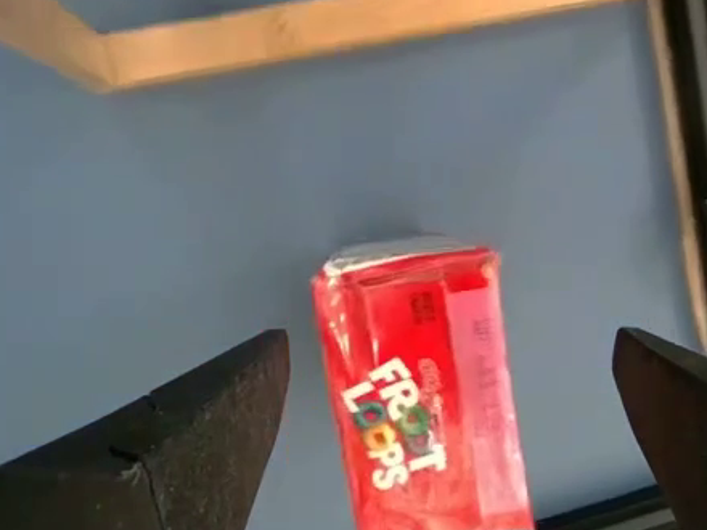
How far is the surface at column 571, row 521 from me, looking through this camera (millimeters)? 250 millimeters
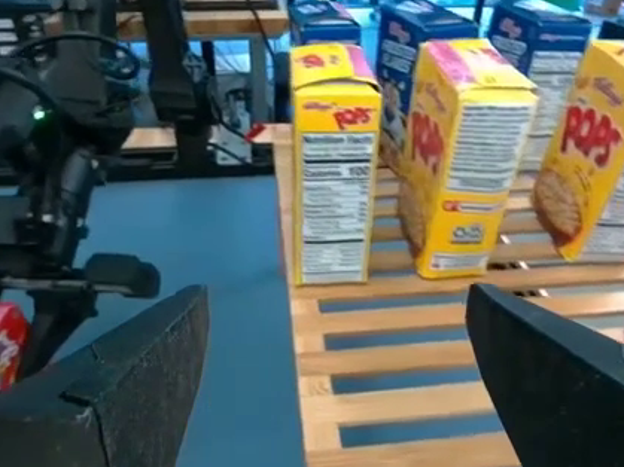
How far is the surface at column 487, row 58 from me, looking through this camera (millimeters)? 264 millimeters
